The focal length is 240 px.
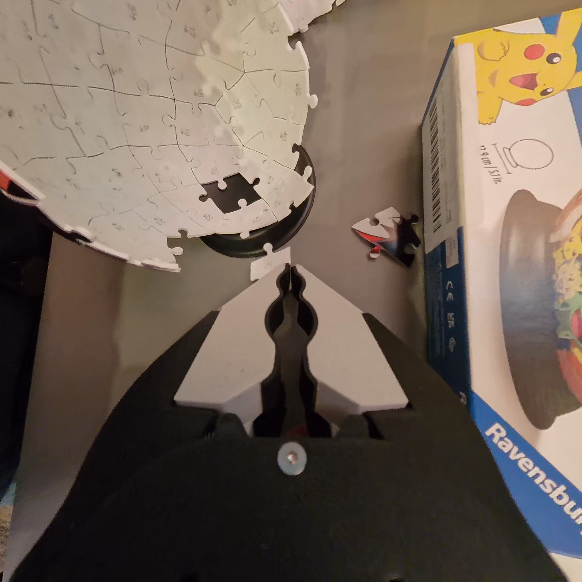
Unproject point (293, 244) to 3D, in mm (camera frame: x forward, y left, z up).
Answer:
(156, -2, 30)

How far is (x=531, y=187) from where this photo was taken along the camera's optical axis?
89mm

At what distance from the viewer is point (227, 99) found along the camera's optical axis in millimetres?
144

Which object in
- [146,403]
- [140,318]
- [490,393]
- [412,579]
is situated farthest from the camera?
[140,318]

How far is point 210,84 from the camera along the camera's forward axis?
13.9cm

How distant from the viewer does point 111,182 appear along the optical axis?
0.12m

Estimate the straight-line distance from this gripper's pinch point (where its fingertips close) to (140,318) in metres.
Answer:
0.11

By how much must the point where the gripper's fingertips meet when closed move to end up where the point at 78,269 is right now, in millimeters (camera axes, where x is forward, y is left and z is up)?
(36, 164, 2)

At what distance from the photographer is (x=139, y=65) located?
124 millimetres

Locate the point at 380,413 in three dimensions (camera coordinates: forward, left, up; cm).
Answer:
(6.2, -2.3, -3.1)

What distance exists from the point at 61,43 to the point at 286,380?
190 mm

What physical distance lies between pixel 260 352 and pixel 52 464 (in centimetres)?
21.5

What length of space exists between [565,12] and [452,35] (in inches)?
3.01

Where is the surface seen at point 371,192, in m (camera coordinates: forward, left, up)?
(0.149, -0.049, 0.060)

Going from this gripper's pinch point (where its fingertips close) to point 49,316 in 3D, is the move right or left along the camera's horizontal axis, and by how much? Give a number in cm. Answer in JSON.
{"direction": "left", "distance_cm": 18.7}

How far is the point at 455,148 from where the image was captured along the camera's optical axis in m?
0.10

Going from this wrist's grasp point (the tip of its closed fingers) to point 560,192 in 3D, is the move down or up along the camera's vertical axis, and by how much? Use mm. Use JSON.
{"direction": "up", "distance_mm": 20}

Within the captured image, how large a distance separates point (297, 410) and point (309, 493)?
106 millimetres

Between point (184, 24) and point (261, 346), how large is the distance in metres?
0.16

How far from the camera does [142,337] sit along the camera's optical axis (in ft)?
0.56

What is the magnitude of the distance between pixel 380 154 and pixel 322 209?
0.05 metres

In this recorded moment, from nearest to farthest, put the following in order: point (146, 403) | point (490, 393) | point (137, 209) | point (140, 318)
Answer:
point (146, 403), point (490, 393), point (137, 209), point (140, 318)

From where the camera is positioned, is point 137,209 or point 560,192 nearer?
point 560,192

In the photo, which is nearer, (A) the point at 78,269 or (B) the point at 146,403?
(B) the point at 146,403

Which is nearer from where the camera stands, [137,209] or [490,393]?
[490,393]

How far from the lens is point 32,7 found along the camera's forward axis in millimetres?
93

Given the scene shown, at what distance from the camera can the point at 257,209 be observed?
0.513 ft
